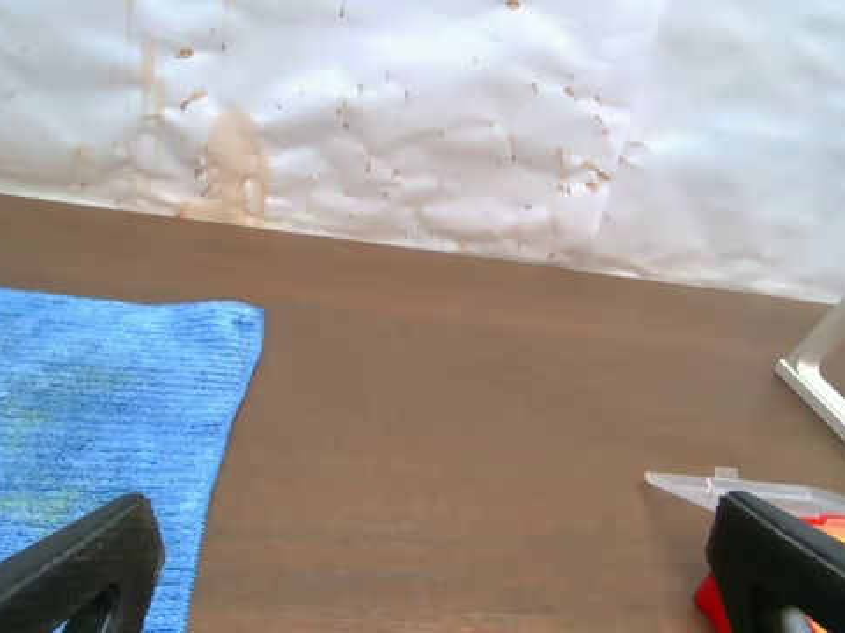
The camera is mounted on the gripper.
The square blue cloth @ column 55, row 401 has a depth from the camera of 33.4 cm.
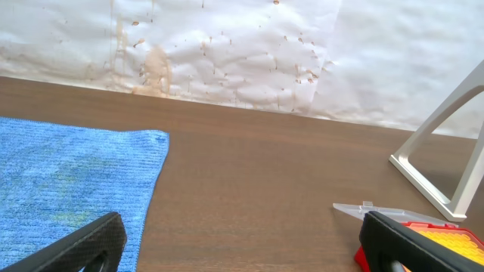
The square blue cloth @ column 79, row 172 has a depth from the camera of 33.5 cm.
